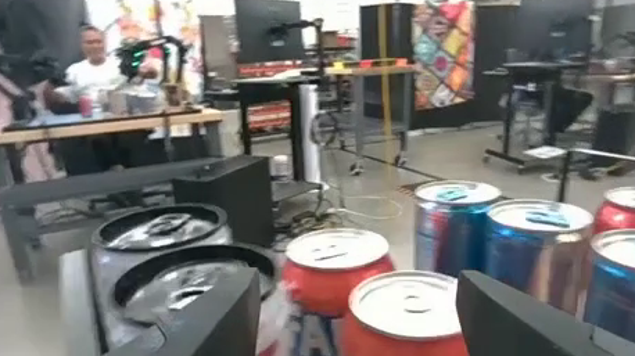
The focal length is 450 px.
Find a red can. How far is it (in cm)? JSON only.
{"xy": [334, 255], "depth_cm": 23.7}
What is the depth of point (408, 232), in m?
2.90
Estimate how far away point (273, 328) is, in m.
0.13
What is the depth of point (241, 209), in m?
2.50
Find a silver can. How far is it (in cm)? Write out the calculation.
Location: (150, 232)
Endpoints: (92, 262), (222, 210)
Size in the image = √((222 − 92)² + (262 − 210)²) = 140 px
True size ≈ 5.7 cm
Distance from the camera = focal length × true size / size in the image = 450 × 5.7 / 140 = 18.3 cm
